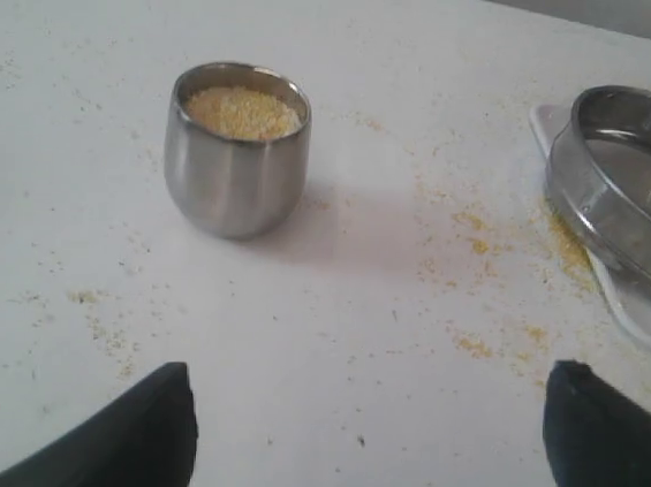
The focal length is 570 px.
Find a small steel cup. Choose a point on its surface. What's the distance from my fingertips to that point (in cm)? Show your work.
Where the fingertips would meet: at (371, 402), depth ≈ 12.0 cm
Small steel cup: at (235, 189), depth ≈ 27.3 cm
Ahead = object depth − fingertip depth = 27.3 − 12.0 = 15.3 cm
Right of the fingertips ≈ -6.3 cm
Down from the fingertips ≈ -6.1 cm
Distance = √(ahead² + right² + down²) = √(15.3² + (-6.3)² + (-6.1)²) = 17.6 cm
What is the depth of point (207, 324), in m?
0.274
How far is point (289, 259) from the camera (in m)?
0.316
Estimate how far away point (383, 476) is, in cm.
24.4
